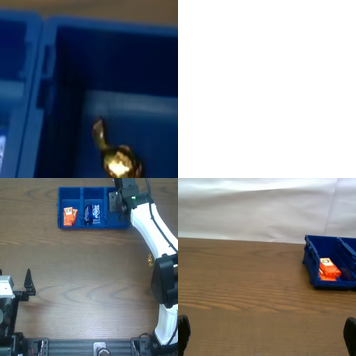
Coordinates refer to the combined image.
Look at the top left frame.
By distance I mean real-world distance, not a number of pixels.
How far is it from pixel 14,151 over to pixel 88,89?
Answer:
9.6 centimeters.
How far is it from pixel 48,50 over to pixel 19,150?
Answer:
4.7 centimeters.
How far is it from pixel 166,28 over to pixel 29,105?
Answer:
7.1 centimeters.
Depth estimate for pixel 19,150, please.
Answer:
16.5 centimeters.
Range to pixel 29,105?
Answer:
17.1 centimeters.
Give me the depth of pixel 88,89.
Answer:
25.2 centimeters.
